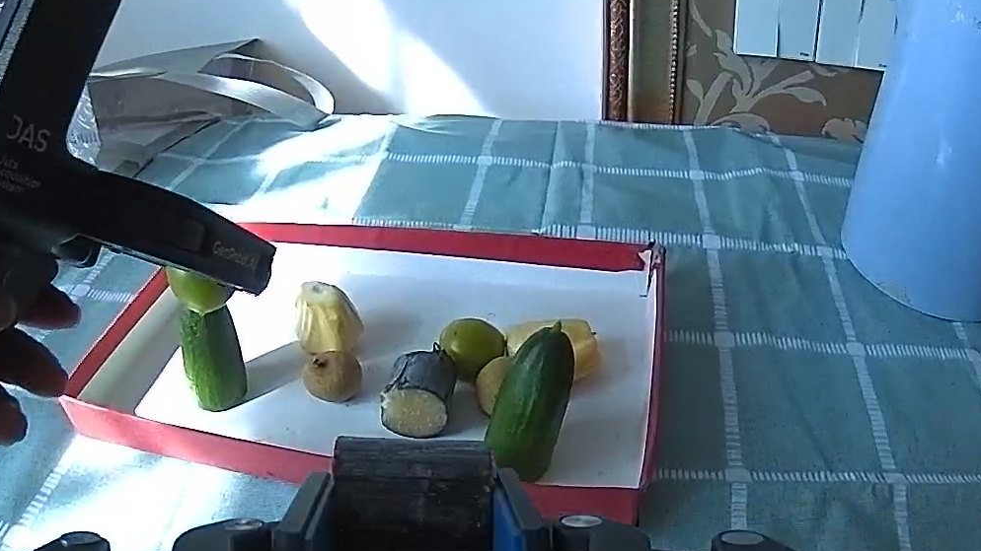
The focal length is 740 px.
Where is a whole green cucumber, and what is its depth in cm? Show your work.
Pixel: (534, 396)
Edges: (499, 390), (565, 410)
Span in the image = √((565 − 499)² + (410 − 390)²) = 69 px
True span ≈ 3.1 cm
Depth = focal length × true span ÷ span in the image = 740 × 3.1 ÷ 69 = 33.2 cm
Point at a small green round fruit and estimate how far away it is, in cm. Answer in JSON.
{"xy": [474, 343], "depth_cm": 38.9}
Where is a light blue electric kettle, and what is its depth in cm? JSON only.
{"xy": [950, 219], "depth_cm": 37.6}
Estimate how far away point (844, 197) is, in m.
0.52
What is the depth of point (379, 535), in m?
0.13
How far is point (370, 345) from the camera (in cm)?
43.6
